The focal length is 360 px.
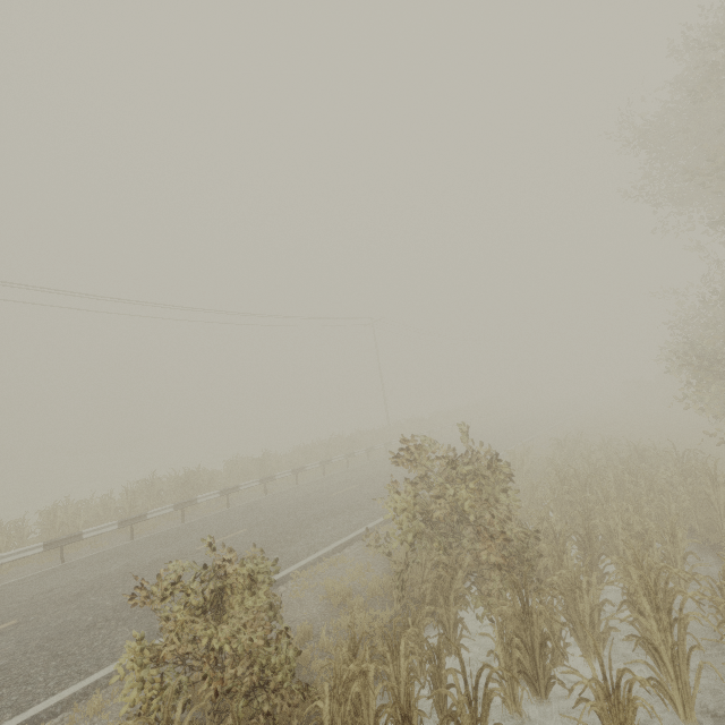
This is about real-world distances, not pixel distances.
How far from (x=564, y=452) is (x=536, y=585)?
9544 mm

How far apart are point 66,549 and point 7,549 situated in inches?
63.7

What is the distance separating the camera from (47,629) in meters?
7.74

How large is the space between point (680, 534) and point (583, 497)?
3078mm

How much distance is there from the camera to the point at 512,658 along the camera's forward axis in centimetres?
522

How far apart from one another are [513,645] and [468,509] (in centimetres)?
230

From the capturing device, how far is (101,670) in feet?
21.2

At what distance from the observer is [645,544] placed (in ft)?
25.4

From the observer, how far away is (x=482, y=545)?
676 cm

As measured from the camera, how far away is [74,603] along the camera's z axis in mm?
8719

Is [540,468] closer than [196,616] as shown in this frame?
No

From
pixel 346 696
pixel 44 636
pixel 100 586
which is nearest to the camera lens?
pixel 346 696

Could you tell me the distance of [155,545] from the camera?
12109 mm

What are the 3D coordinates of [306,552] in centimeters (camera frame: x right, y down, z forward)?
(-162, 548, 1048)

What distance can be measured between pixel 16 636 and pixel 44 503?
23662mm

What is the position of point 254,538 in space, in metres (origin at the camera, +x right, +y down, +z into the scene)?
(-3.49, 5.69, 11.71)

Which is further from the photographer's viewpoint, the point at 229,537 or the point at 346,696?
the point at 229,537

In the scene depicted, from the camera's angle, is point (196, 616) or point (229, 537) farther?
point (229, 537)

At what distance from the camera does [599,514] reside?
950cm

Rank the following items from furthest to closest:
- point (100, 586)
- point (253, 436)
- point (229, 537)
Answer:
1. point (253, 436)
2. point (229, 537)
3. point (100, 586)

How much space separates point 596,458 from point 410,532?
33.8ft
